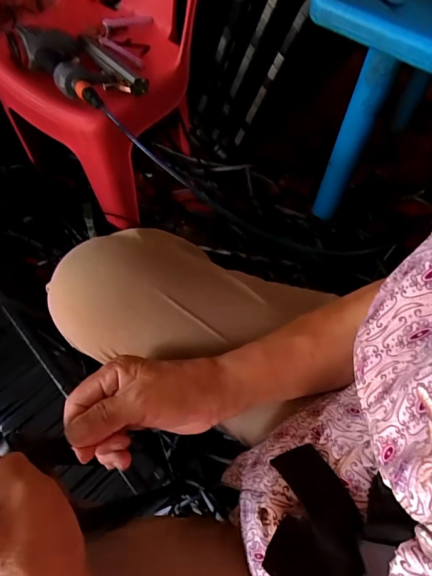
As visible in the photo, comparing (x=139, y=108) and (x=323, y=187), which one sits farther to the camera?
(x=323, y=187)

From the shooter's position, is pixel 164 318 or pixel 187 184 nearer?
pixel 164 318

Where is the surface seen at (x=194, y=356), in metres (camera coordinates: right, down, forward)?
(-0.019, 0.060, 0.343)

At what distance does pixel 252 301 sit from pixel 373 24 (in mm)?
470

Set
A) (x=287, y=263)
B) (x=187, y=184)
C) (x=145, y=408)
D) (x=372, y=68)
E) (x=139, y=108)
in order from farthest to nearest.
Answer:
(x=187, y=184) → (x=287, y=263) → (x=139, y=108) → (x=372, y=68) → (x=145, y=408)

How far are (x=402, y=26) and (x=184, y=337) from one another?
1.810ft

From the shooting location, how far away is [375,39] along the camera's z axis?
1.805 feet

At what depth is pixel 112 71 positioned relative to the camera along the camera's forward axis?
69.9 centimetres

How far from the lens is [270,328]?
0.35m

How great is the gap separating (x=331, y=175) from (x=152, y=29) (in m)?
0.49

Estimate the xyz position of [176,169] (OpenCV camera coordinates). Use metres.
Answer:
(-0.101, -0.305, 1.007)

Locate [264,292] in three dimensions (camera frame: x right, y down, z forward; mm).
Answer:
(46, 4, 374)

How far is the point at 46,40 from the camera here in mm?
718

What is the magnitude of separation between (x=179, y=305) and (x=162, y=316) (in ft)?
0.06

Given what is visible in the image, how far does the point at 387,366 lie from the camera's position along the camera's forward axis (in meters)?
0.21

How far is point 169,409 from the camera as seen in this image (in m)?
0.28

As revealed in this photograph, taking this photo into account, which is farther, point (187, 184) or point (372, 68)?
point (187, 184)

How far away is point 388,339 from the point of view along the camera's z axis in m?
0.22

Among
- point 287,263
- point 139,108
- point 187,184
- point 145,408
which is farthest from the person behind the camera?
point 187,184

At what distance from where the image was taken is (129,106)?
0.71m

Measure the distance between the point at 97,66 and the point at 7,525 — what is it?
76.6 centimetres

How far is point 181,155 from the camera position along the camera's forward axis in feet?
3.50

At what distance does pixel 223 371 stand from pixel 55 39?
2.406 feet
